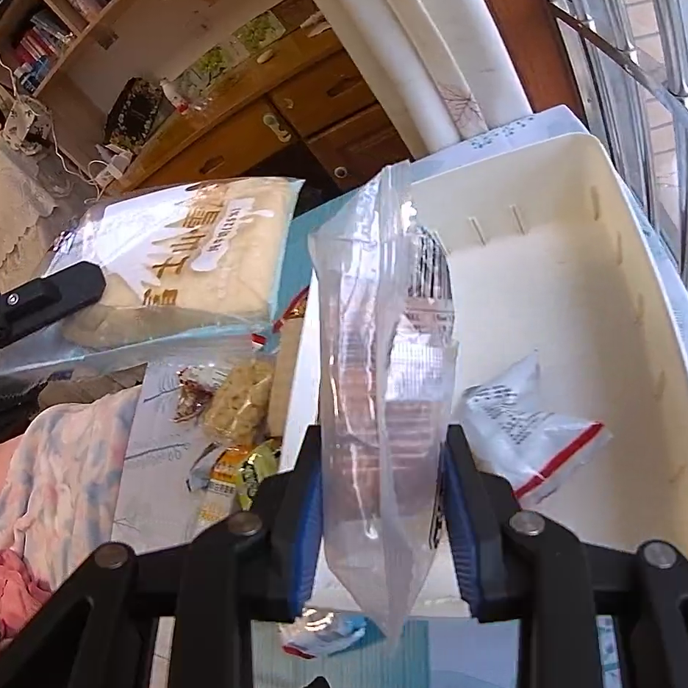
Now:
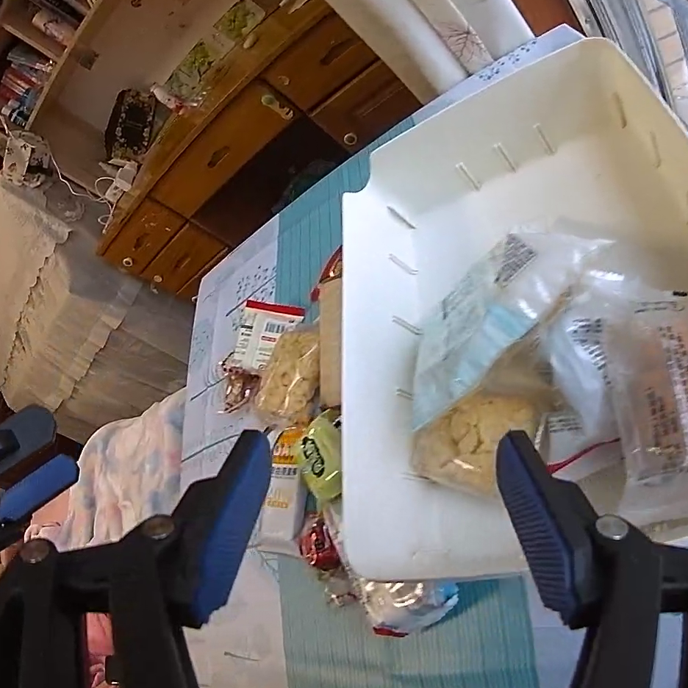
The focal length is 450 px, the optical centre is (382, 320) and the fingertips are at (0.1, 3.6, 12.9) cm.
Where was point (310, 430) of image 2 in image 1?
[251, 455]
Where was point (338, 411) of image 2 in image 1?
[279, 442]
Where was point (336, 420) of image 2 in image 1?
[276, 451]
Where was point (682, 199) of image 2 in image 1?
[635, 298]
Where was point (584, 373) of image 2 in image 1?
[505, 445]
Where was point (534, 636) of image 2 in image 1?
[430, 678]
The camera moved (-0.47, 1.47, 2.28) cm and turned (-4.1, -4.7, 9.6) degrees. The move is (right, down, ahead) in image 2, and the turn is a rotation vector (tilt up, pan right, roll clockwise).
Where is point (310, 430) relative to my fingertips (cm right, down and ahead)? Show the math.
In image 1: (251, 455)
Lens distortion: small
Without the rotation = (251, 455) rotated by (4.1, 4.7, -9.6) degrees = (313, 435)
Parallax in y = 435 - 430 = 5 px, too small to triangulate
Depth ≈ 32.6 cm
Right of the camera ≈ -5.4 cm
Down from the camera ≈ 8.2 cm
From the fingertips = (right, down, depth) - fingertips = (-5.4, 8.2, 32.6) - (0.1, 3.6, 12.9) = (-5.5, 4.6, 19.7) cm
Is that point where the fingertips would close? no
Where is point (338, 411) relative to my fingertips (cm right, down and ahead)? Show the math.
In image 1: (279, 442)
Lens distortion: small
Without the rotation = (279, 442) rotated by (4.1, 4.7, -9.6) degrees = (337, 419)
Parallax in y = 419 - 411 = 8 px, too small to triangulate
Depth ≈ 38.1 cm
Right of the camera = (x - centre x) * depth / focal length = (338 - 382) * 38.1 / 450 = -3.7 cm
Down from the camera = (y - centre y) * depth / focal length = (411 - 320) * 38.1 / 450 = 7.7 cm
From the fingertips = (right, down, depth) - fingertips = (-3.7, 7.7, 38.1) - (0.1, 3.6, 12.9) = (-3.8, 4.1, 25.2) cm
Is that point where the fingertips would close? no
